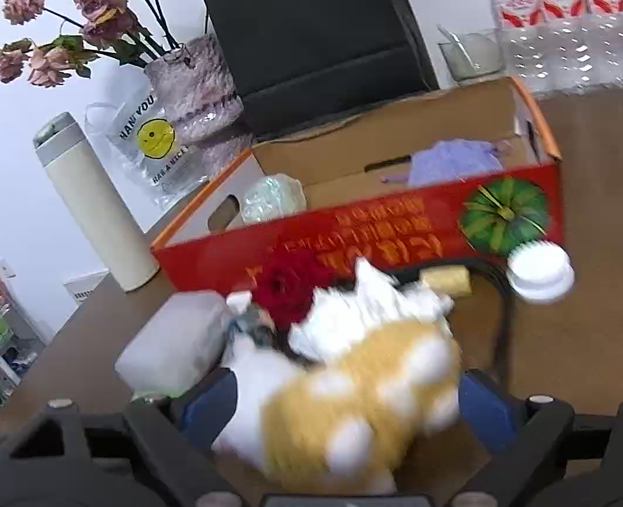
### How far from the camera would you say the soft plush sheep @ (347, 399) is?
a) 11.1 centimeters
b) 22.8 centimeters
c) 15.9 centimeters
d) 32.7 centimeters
c)

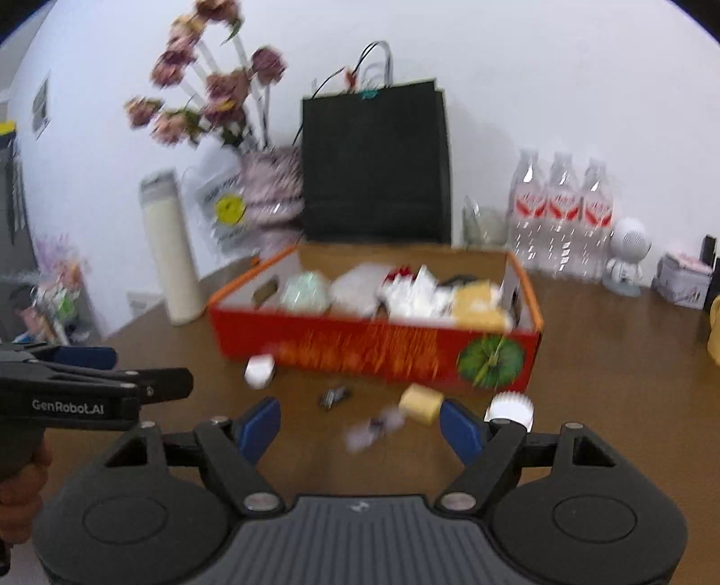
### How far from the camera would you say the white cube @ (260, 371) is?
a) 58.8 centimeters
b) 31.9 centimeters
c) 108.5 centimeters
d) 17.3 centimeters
b)

